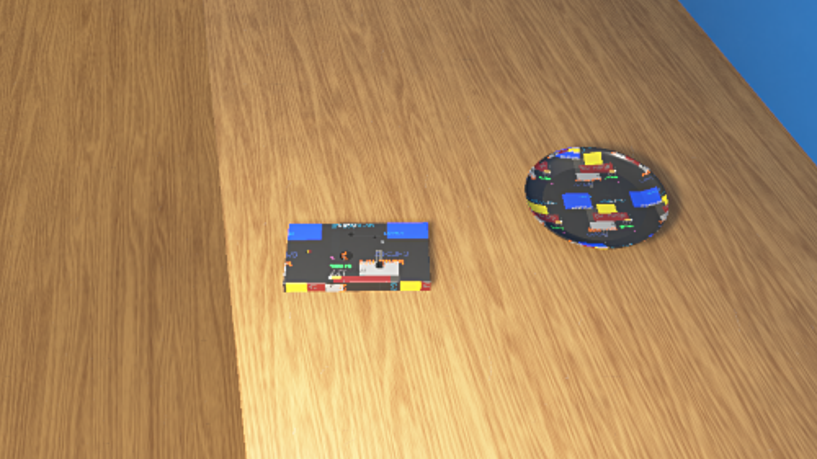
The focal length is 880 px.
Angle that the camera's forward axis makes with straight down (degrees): 43 deg
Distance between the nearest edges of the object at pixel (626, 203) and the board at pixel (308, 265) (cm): 14.6 cm
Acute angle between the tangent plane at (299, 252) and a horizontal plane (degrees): 1 deg
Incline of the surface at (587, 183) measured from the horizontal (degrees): 0 deg
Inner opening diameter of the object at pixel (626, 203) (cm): 20.1 cm
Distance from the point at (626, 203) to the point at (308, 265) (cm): 46.8 cm
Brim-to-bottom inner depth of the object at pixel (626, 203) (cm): 1.7 cm
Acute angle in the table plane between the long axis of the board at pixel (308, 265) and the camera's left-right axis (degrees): 1 deg
